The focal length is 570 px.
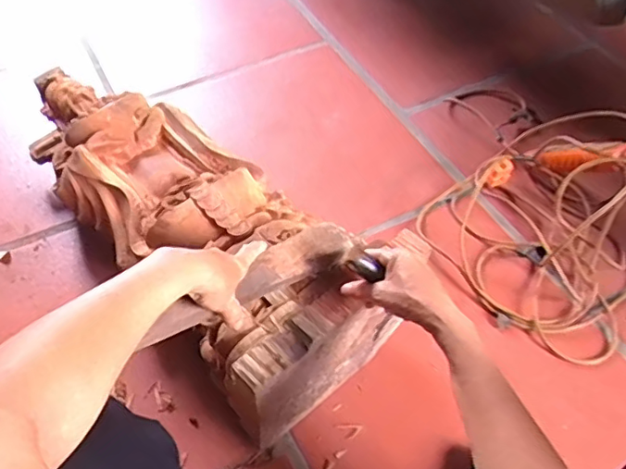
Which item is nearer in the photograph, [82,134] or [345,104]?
[82,134]

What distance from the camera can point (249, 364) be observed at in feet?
2.051

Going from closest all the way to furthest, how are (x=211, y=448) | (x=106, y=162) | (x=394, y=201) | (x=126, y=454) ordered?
1. (x=126, y=454)
2. (x=211, y=448)
3. (x=106, y=162)
4. (x=394, y=201)

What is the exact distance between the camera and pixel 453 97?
48.24 inches

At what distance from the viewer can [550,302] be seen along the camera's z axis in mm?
1005

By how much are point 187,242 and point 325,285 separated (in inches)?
8.08

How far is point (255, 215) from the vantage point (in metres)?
0.775

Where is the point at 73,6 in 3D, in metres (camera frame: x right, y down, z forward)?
(-0.662, -0.631, 1.522)

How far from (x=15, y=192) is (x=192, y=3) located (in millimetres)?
730

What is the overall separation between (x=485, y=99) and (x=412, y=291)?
2.466 feet

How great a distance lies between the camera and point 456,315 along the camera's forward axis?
1.913ft

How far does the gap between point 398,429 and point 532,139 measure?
2.204 feet

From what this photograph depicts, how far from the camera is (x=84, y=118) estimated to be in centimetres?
89.2

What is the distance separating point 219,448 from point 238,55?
900mm

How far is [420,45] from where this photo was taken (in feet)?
5.011

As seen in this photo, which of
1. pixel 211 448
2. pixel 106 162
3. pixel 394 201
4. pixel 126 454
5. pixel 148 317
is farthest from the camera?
pixel 394 201

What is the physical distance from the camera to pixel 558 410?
0.871 meters

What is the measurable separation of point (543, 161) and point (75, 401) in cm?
97.2

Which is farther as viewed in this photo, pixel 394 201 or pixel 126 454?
pixel 394 201

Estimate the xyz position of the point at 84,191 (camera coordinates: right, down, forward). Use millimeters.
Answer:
(-362, -68, 869)

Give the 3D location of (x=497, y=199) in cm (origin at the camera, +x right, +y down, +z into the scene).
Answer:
(32.6, -6.2, 107.6)

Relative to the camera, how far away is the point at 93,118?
2.917ft
